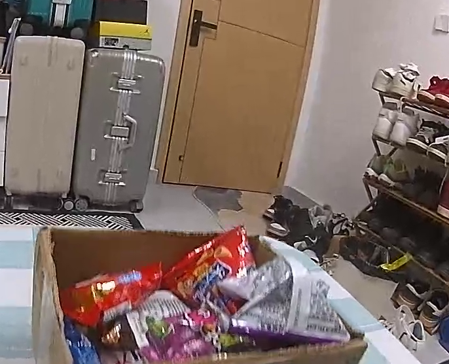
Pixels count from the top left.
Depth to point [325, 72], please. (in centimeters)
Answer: 369.8 cm.
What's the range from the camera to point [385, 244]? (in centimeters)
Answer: 238.3 cm.
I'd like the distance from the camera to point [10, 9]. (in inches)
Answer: 72.8 in.
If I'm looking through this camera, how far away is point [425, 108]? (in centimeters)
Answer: 227.7 cm.
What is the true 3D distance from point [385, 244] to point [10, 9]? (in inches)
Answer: 100.4 in.
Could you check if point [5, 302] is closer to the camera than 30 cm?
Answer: No.
